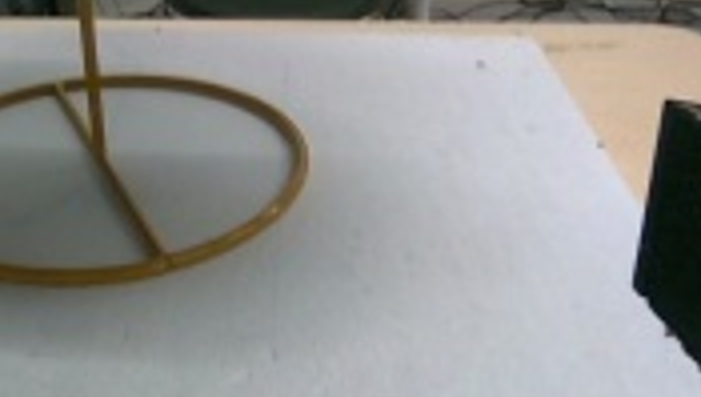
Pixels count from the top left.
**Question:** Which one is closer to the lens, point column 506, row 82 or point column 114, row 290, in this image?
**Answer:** Should be point column 114, row 290.

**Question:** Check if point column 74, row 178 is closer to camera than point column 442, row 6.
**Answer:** yes

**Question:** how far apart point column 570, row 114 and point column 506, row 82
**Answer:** I'd say 4.0 cm.

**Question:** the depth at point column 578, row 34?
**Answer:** Its depth is about 53.1 cm.

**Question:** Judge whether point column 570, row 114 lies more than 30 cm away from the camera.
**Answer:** yes

